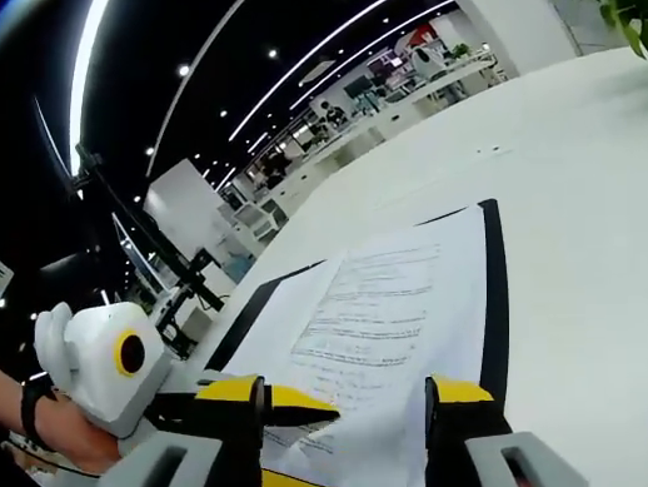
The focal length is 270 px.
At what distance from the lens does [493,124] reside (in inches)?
15.65

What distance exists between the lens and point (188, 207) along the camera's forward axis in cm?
430.5

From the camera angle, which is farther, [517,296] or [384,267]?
[384,267]

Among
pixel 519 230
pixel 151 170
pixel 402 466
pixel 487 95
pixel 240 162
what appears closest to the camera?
pixel 402 466

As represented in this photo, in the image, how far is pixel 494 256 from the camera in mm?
180

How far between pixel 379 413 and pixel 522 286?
12.8cm

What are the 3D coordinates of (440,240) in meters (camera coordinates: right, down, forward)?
(0.112, -0.004, 0.238)

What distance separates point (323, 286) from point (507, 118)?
46.0cm

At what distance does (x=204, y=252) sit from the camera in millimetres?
4253

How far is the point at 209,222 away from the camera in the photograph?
14.429 feet

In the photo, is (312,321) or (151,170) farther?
(151,170)

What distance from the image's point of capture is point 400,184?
464 mm

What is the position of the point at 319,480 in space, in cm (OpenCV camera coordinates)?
(-0.5, 14.5, 11.5)

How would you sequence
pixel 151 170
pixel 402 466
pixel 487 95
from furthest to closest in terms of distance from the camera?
pixel 151 170 → pixel 487 95 → pixel 402 466

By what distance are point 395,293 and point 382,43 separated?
7.018m

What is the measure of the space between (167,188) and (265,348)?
4977mm

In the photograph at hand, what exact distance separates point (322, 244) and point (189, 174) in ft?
16.607

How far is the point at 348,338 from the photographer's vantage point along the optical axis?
217 millimetres

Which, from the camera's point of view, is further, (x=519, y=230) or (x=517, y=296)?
(x=519, y=230)

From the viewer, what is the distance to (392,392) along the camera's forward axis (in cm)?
14.4

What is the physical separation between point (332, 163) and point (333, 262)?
2.702 m

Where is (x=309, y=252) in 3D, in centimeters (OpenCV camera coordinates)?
(-2.8, 1.7, 51.2)

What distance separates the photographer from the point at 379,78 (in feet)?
14.096
